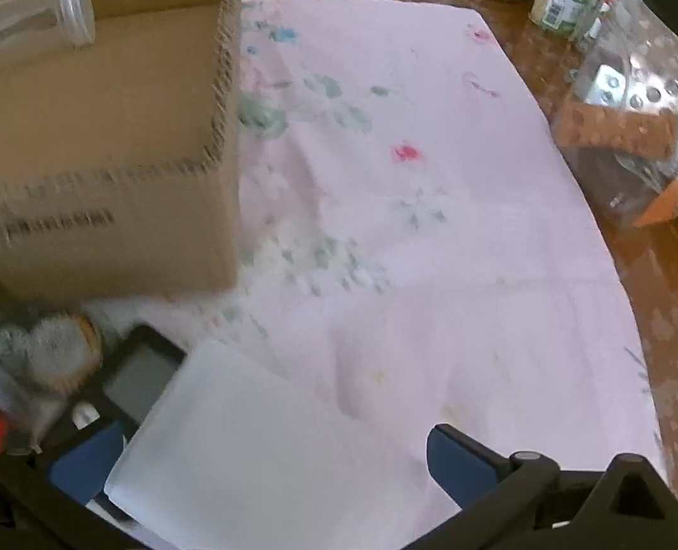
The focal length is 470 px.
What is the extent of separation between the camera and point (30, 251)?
0.141 metres

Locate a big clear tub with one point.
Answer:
(668, 96)

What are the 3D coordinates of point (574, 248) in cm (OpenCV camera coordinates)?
(13.2, -1.7, 24.0)

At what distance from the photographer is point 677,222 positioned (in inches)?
10.71

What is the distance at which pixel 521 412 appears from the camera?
190 mm

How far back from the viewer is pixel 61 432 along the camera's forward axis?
0.150 metres

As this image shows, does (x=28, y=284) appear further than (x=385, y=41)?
No

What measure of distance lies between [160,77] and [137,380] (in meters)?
0.184

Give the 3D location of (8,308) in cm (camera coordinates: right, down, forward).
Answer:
(-14.4, 1.2, 17.1)

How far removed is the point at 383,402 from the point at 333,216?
9.1 centimetres

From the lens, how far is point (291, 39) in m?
0.300

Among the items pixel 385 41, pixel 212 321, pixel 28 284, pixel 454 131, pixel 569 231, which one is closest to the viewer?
pixel 28 284

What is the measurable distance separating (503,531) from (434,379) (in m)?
0.129

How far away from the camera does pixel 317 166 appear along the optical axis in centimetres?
24.1

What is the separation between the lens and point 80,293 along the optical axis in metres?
0.171

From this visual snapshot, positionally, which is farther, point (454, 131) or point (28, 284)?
point (454, 131)

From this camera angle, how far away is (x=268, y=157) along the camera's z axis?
24.0 cm

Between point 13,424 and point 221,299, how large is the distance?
101mm
